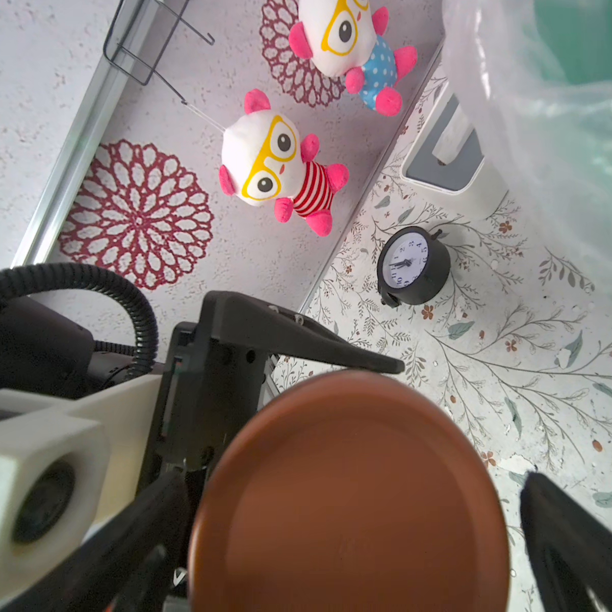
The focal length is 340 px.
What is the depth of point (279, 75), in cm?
53.7
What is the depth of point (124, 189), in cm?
49.3
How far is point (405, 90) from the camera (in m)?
0.579
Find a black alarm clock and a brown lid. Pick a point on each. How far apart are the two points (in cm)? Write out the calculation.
Black alarm clock: at (414, 258), depth ≈ 41.5 cm
Brown lid: at (350, 515), depth ≈ 8.3 cm
Difference across the image ≈ 12.1 cm
Depth difference = 41.5 - 8.3 = 33.2 cm
Straight-line distance = sqrt(difference across the image^2 + depth difference^2) = sqrt(12.1^2 + 33.2^2) = 35.3 cm
